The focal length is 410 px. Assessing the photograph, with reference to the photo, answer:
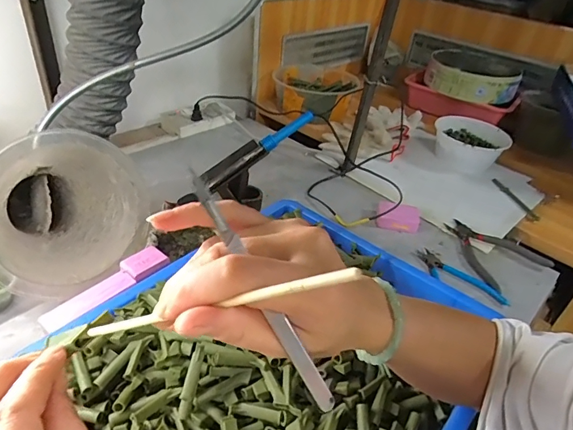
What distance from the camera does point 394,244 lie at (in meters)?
0.743

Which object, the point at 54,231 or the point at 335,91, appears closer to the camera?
the point at 54,231

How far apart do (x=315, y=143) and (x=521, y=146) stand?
541 mm

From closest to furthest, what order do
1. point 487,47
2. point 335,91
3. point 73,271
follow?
point 73,271 → point 335,91 → point 487,47

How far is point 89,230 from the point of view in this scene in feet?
2.054

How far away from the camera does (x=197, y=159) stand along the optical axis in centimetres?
104.6

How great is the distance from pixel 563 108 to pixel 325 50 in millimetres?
757

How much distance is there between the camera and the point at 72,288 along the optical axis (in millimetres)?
549

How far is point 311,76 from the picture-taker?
133.0 cm

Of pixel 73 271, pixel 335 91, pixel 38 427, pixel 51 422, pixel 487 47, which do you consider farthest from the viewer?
pixel 487 47

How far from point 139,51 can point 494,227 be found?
103.3 cm

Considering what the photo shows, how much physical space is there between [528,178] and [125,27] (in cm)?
89.2

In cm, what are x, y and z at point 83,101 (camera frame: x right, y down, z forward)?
(-34.0, -19.1, 68.0)

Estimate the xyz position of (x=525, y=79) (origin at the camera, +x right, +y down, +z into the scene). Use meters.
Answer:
(0.622, -0.354, 1.055)

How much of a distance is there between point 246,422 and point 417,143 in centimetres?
88.1

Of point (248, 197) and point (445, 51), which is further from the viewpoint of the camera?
point (445, 51)

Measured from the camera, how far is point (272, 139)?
731 mm

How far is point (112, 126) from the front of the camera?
75.3 cm

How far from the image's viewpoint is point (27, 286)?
51.5cm

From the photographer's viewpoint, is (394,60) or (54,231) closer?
(54,231)

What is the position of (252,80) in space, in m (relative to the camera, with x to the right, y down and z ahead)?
(-0.101, -0.401, 1.211)

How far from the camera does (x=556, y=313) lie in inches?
29.78

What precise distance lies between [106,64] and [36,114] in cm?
28.6
